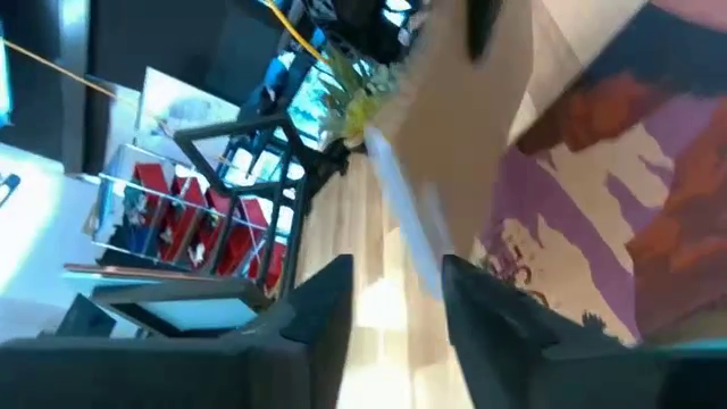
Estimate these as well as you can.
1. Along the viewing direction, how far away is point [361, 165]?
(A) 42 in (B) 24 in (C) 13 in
(B)
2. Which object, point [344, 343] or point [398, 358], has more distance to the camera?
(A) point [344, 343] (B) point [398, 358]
(B)
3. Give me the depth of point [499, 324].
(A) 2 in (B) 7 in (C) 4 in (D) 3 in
(D)
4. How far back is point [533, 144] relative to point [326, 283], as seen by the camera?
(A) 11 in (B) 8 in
(B)
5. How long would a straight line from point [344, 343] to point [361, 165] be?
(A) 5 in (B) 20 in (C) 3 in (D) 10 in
(B)
